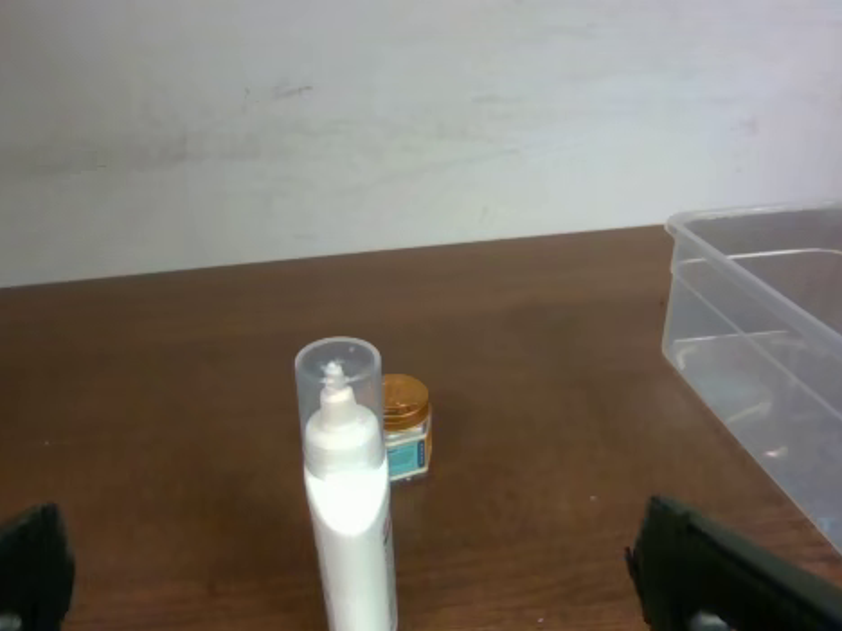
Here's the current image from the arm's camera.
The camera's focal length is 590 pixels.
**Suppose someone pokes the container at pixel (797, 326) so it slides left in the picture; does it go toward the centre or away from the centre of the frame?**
toward the centre

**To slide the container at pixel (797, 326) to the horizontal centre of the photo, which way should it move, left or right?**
left

